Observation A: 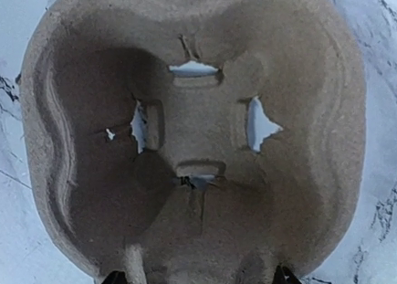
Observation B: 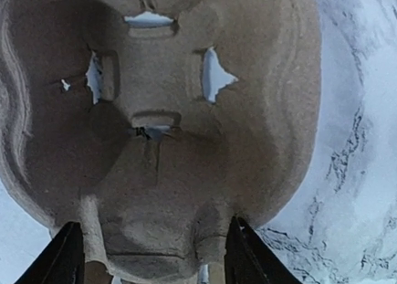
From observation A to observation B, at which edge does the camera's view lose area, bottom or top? top
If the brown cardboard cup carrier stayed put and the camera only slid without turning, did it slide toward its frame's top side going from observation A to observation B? no
